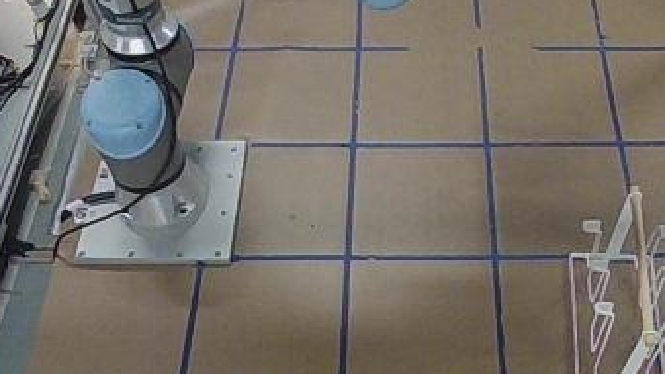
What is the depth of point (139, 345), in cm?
110.1
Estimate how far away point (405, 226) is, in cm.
121.3
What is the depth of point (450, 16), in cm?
146.3
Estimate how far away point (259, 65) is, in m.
1.393
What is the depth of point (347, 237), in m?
1.202
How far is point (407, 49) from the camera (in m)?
1.418
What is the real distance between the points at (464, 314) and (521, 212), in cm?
22.0
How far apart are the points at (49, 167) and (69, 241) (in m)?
1.295
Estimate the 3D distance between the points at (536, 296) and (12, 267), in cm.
169.5
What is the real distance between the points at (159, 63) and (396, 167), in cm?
41.6
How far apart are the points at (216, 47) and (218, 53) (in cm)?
1.8
